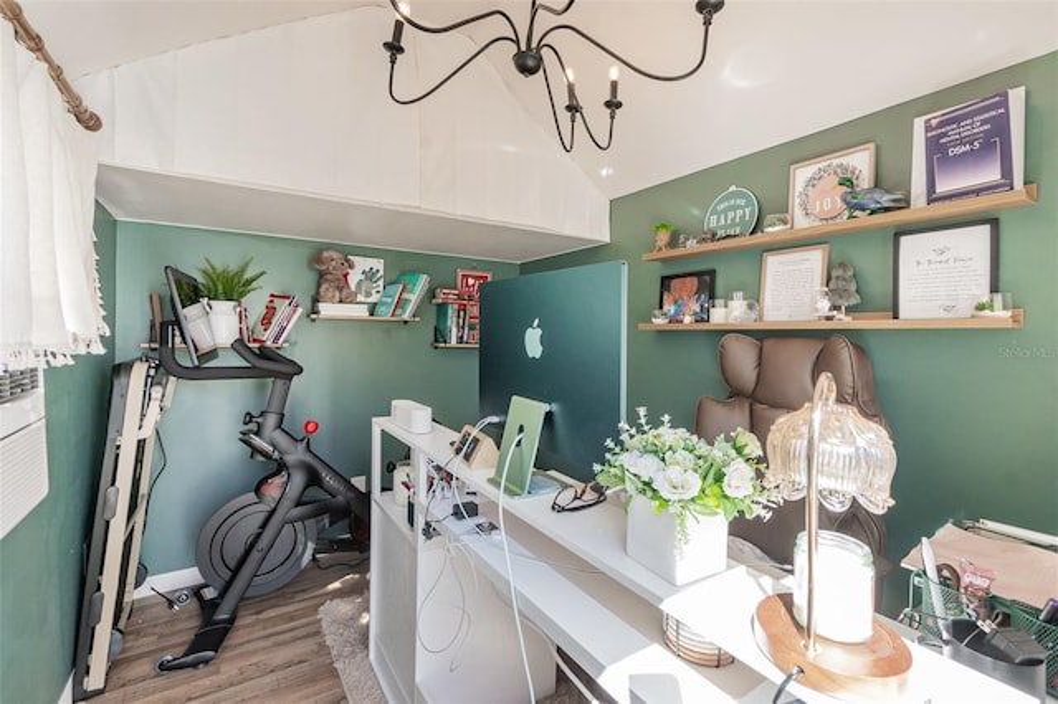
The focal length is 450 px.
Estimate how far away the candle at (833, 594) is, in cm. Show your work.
Edge pixels: (833, 531), (834, 642)
Physical size ≈ 15.3 cm
Apparent size = √((834 − 833)² + (642 − 531)²) = 111 px
Depth = focal length × physical size / apparent size = 450 × 15.3 / 111 = 62.0 cm
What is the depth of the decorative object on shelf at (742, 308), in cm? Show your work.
Edge pixels: (741, 291), (741, 322)
Physical size ≈ 14.4 cm
Apparent size = 322 − 291 = 31 px
Depth = focal length × physical size / apparent size = 450 × 14.4 / 31 = 209.0 cm
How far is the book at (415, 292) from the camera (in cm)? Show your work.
Edge pixels: (410, 271), (410, 319)
Physical size ≈ 31.3 cm
Apparent size = 319 − 271 = 48 px
Depth = focal length × physical size / apparent size = 450 × 31.3 / 48 = 293.4 cm
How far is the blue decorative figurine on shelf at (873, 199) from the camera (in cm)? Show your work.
Edge pixels: (843, 204), (906, 194)
Physical size ≈ 22.6 cm
Apparent size = √((906 − 843)² + (204 − 194)²) = 64 px
Depth = focal length × physical size / apparent size = 450 × 22.6 / 64 = 158.9 cm
